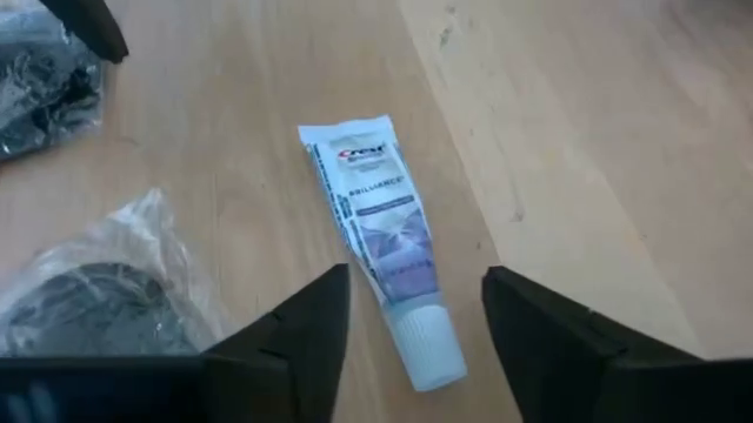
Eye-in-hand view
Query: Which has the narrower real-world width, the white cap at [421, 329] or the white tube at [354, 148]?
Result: the white cap
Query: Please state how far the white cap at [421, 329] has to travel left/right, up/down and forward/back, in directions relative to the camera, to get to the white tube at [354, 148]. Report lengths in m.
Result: left 0.021 m, up 0.058 m, forward 0.026 m
